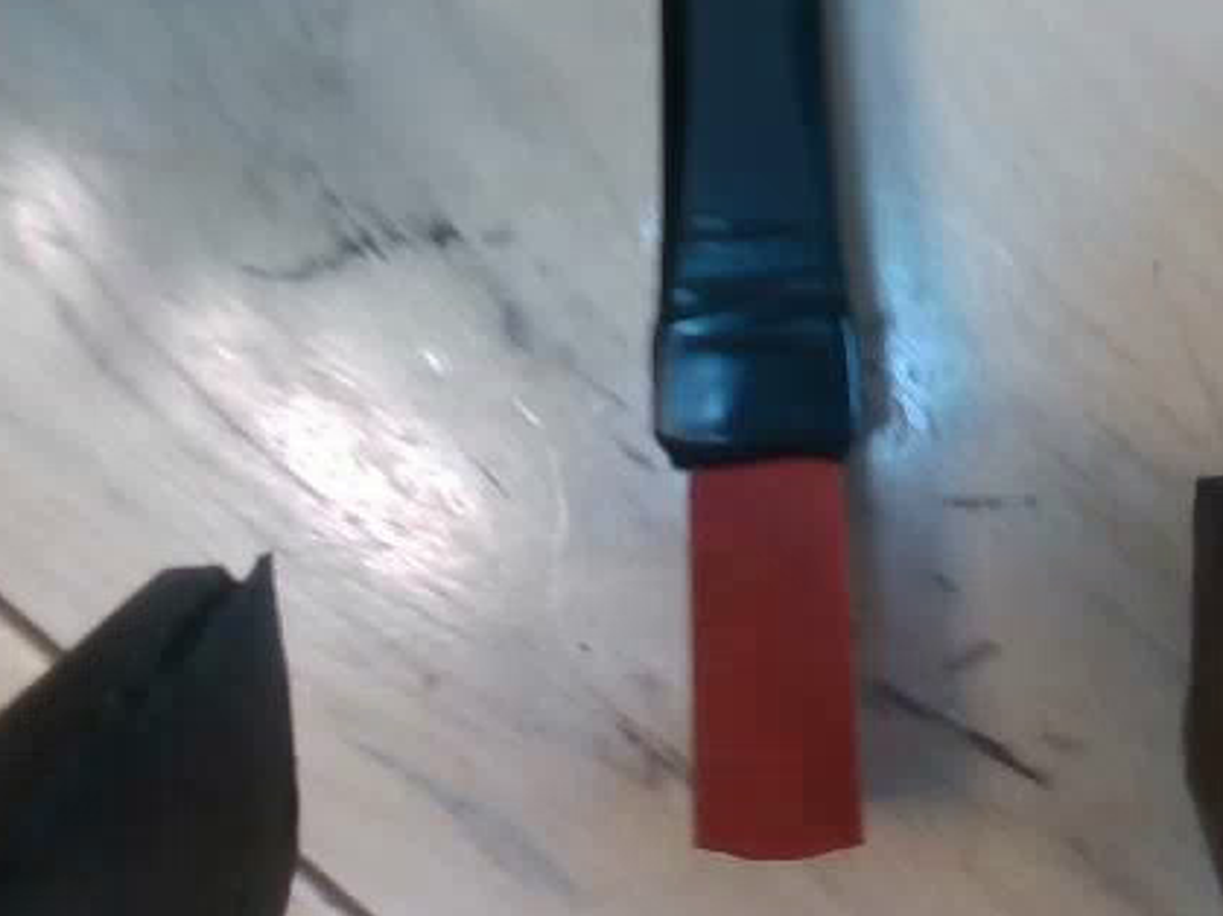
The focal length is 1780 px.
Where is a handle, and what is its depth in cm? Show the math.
Position in the image: (757, 342)
Endpoints: (666, 167), (830, 163)
Apparent size = sqrt((830 - 666)^2 + (167 - 163)^2) = 164 px
Real size ≈ 2.0 cm
Depth = focal length * real size / apparent size = 1780 * 2.0 / 164 = 21.7 cm
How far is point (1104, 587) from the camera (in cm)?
23.3
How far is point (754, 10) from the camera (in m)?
0.216
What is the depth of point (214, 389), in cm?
25.4
